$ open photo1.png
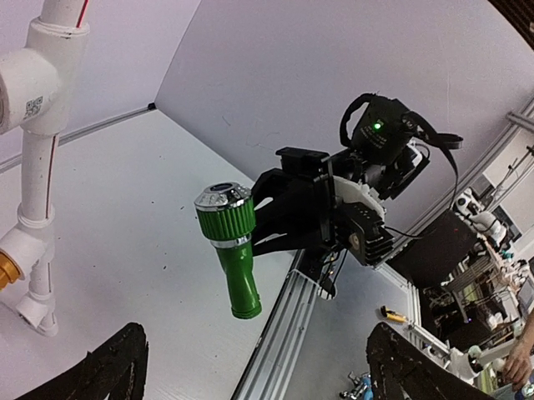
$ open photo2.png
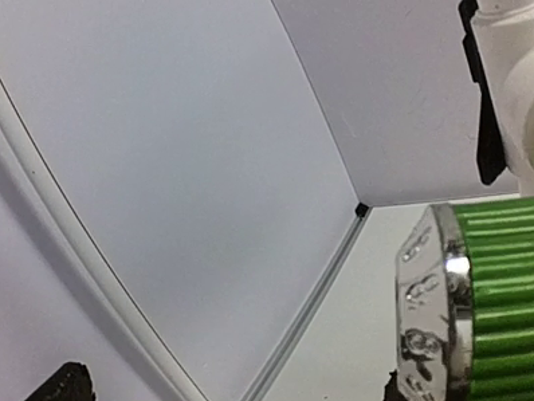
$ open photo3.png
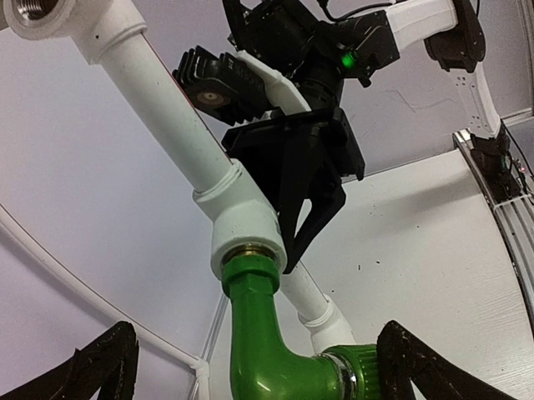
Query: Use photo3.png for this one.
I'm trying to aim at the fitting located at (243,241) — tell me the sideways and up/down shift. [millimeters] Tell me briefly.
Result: Roughly 8 mm to the left and 12 mm up.
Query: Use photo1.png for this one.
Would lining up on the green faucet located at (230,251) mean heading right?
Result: No.
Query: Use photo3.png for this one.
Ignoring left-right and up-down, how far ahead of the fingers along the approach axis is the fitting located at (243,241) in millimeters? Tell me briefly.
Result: Approx. 46 mm.
